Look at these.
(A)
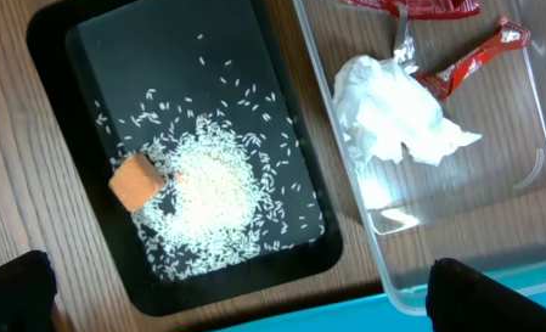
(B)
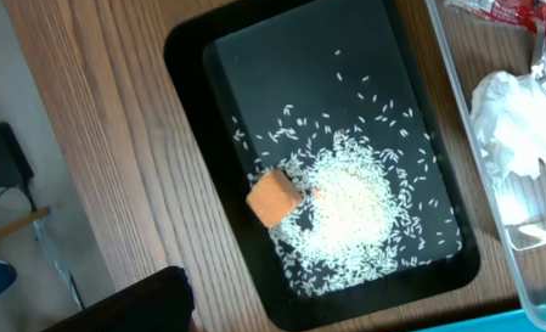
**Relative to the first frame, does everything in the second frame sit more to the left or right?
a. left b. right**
b.

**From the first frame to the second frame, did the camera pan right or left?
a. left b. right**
a.

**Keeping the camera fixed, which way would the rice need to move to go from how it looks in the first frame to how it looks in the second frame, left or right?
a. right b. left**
a.

